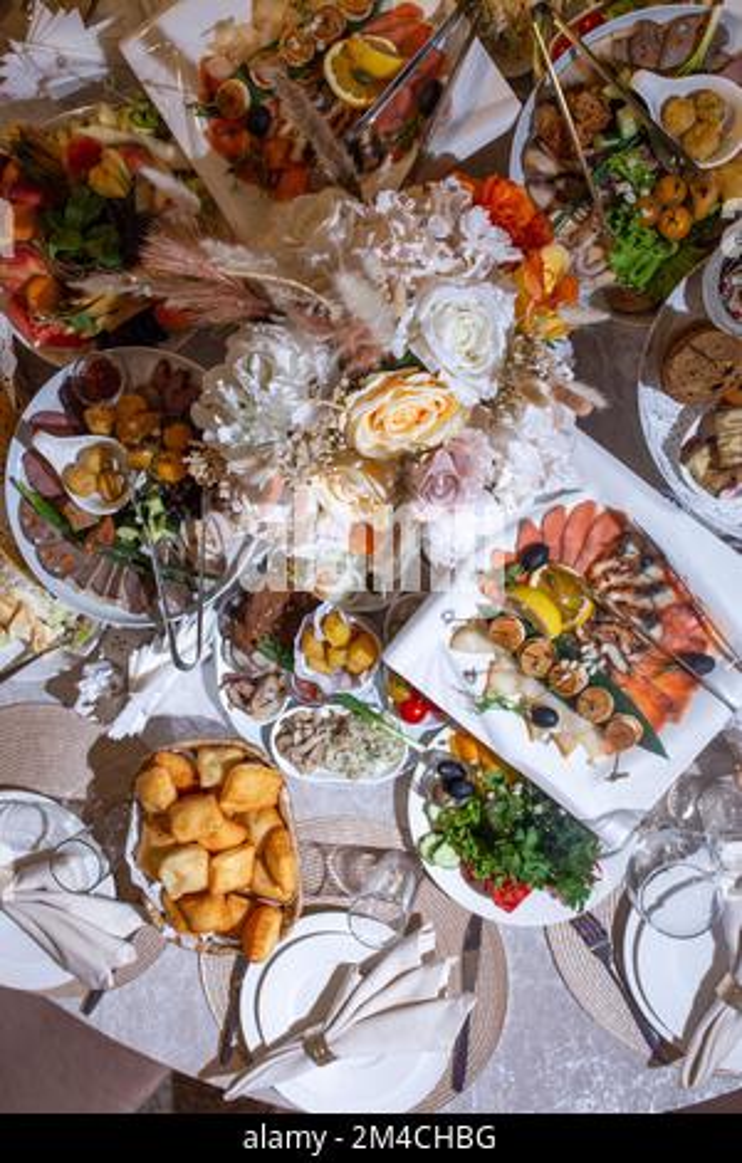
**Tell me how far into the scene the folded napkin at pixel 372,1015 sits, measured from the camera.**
2110 millimeters

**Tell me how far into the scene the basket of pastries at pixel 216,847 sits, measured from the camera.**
2076 millimeters

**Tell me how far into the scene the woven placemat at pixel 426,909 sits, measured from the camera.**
2142 millimeters

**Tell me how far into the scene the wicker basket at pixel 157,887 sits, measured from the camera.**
2101 millimeters

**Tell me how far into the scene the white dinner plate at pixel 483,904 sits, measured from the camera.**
2115 millimeters

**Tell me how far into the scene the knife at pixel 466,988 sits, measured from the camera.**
2140 millimeters

